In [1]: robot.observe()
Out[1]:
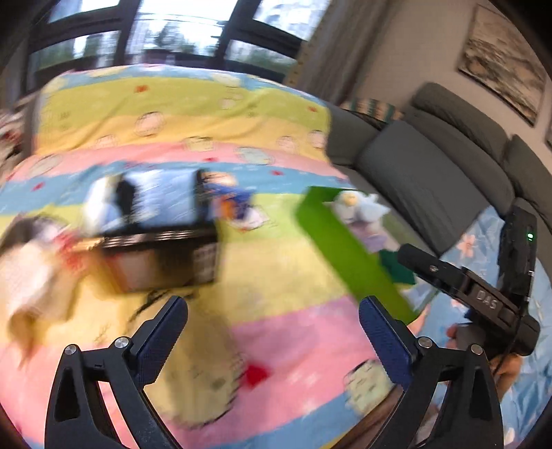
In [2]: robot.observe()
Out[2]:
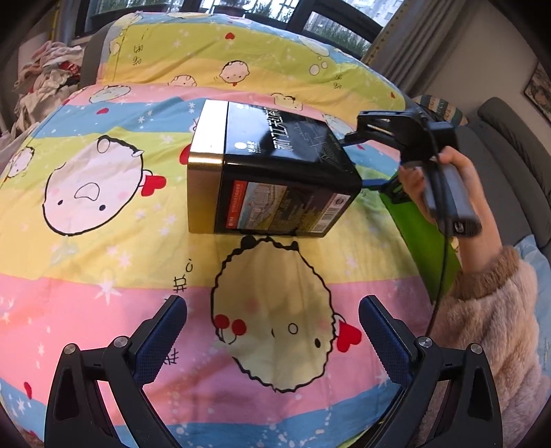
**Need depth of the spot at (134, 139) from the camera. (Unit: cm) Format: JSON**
{"estimate_cm": 23.8}

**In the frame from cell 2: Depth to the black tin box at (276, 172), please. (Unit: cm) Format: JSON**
{"estimate_cm": 15.0}

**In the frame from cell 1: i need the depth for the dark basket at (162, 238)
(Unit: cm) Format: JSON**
{"estimate_cm": 16.4}

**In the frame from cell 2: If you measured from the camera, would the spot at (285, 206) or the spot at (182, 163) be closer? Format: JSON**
{"estimate": "spot at (285, 206)"}

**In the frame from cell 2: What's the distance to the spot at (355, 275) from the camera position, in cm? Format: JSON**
{"estimate_cm": 23.6}

